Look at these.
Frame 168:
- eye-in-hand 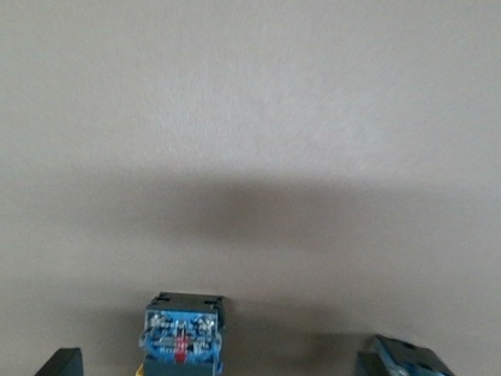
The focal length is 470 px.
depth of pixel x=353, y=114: 22.4 cm
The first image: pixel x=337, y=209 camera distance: 22.8 cm
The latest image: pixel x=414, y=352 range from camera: 22.1 cm
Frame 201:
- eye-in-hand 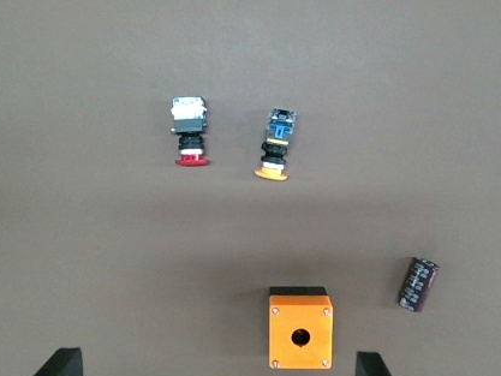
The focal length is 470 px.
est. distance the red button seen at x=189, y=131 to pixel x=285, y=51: 14.6 cm
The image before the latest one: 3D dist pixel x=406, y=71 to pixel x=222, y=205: 11.0 cm
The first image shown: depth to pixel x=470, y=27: 21.9 cm
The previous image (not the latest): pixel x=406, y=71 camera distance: 22.2 cm
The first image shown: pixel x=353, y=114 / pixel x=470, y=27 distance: 6.8 cm
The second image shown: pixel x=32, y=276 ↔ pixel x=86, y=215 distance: 11.1 cm
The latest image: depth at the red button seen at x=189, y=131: 53.5 cm
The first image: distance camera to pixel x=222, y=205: 23.0 cm
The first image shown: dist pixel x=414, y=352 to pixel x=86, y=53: 21.4 cm
